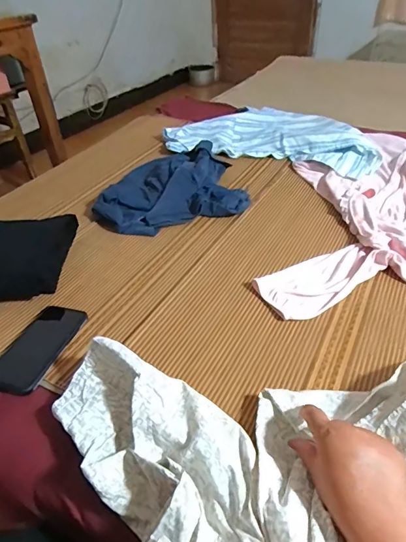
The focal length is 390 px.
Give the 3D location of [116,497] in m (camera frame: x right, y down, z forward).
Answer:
(-0.091, 0.237, 0.406)

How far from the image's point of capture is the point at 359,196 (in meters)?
0.87

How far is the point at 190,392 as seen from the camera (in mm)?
455

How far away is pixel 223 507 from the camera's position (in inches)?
15.42

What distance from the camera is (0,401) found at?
508 millimetres

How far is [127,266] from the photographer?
736mm

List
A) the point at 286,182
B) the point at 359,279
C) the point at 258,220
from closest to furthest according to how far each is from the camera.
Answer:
the point at 359,279
the point at 258,220
the point at 286,182

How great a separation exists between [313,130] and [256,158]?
0.609 feet

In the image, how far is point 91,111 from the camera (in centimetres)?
227.6

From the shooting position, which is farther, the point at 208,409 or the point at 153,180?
the point at 153,180

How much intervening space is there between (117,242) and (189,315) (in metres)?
0.26

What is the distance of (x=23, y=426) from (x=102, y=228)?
1.461 feet

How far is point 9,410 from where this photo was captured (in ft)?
1.64

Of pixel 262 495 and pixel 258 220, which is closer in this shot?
pixel 262 495

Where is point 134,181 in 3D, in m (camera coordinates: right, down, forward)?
(-0.164, -0.216, 0.933)

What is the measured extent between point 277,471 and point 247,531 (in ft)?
0.21

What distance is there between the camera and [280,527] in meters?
0.35

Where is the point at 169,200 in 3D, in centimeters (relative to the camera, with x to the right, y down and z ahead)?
(-7.6, -15.8, 87.3)

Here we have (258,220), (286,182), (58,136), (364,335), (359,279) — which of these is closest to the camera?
(364,335)

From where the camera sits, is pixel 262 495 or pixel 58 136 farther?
pixel 58 136

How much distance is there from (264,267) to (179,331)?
0.22m

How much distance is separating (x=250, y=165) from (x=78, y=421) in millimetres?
812

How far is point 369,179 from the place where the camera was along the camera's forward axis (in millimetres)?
960
